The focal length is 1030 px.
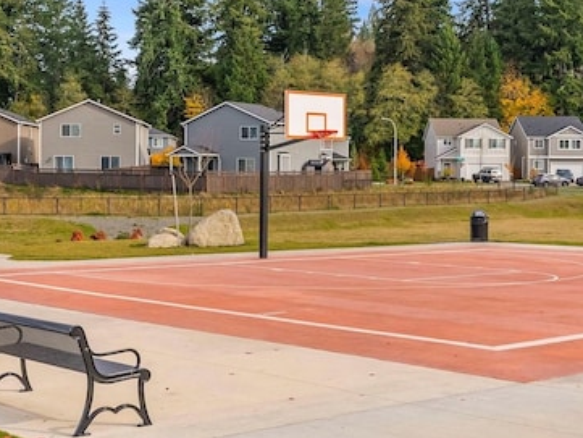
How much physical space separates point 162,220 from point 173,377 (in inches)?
1841

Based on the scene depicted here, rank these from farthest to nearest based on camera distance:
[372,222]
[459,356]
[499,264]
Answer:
1. [372,222]
2. [499,264]
3. [459,356]

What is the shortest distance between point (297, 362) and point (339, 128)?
82.3ft

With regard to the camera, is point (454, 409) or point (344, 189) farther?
point (344, 189)

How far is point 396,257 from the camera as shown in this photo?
111 ft

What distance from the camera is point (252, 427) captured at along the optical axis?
1009cm

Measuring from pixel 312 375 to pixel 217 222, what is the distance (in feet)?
81.4

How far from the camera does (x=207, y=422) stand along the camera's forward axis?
34.0 feet

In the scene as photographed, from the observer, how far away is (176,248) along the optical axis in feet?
120

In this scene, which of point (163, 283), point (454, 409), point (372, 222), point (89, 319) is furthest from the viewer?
point (372, 222)

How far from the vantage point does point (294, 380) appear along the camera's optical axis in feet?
41.3

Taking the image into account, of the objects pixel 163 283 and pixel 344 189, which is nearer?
pixel 163 283

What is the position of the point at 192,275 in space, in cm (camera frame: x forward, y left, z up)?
(2688, 255, -146)

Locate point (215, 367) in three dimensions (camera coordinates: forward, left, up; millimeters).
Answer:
(13514, 985, -1931)

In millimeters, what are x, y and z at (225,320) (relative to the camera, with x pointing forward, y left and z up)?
(18146, 1156, -1779)

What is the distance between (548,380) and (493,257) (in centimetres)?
2117

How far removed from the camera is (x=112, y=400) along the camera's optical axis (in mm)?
11296

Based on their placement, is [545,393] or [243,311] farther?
[243,311]

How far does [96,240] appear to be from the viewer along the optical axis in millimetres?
46057

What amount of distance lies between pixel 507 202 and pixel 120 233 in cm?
3254

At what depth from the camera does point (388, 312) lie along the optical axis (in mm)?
19463

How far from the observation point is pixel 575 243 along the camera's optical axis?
4081cm

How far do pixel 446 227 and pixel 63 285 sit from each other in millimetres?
37098
